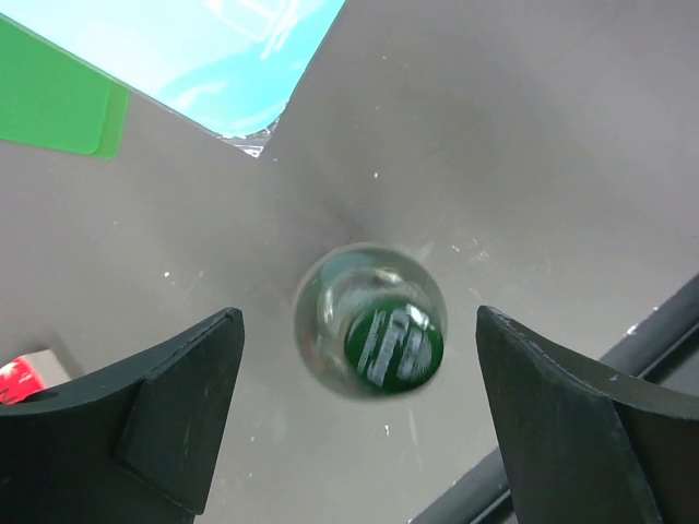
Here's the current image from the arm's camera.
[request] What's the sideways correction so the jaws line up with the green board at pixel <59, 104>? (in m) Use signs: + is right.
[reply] -0.189
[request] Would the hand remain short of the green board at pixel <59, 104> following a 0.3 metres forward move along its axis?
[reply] No
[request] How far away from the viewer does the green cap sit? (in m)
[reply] 0.112
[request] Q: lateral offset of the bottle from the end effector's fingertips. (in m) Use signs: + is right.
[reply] +0.003
